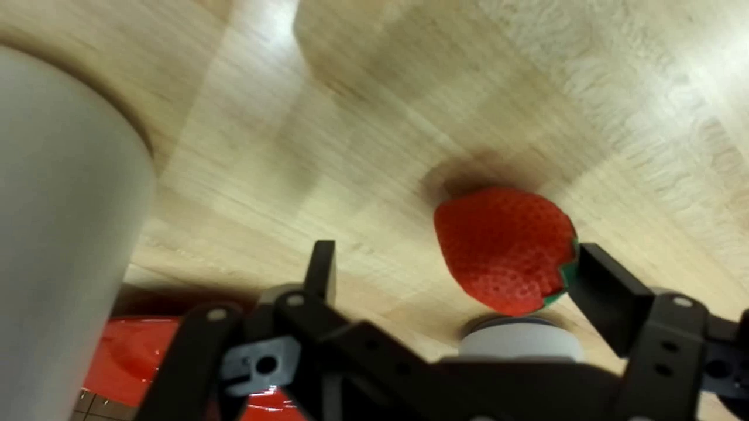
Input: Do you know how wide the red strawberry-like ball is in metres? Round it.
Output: roughly 0.04 m
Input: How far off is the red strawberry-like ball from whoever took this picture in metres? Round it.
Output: Looks like 0.14 m.
